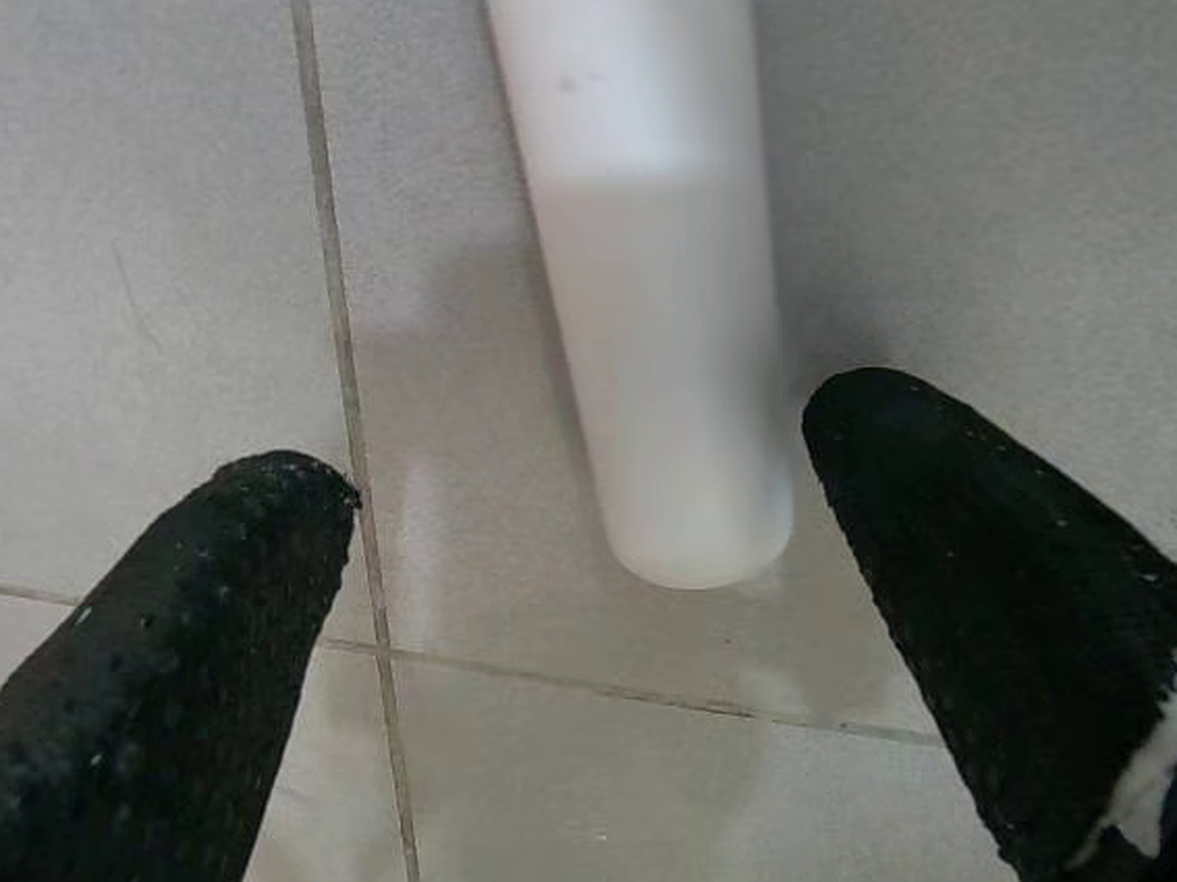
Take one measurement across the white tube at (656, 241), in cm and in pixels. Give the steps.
True size ≈ 2.7 cm
Edges: (544, 252), (767, 231)
Apparent size = √((767 − 544)² + (252 − 231)²) = 224 px
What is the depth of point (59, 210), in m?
0.143
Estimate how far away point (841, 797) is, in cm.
16.2
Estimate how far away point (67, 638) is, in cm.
6.2
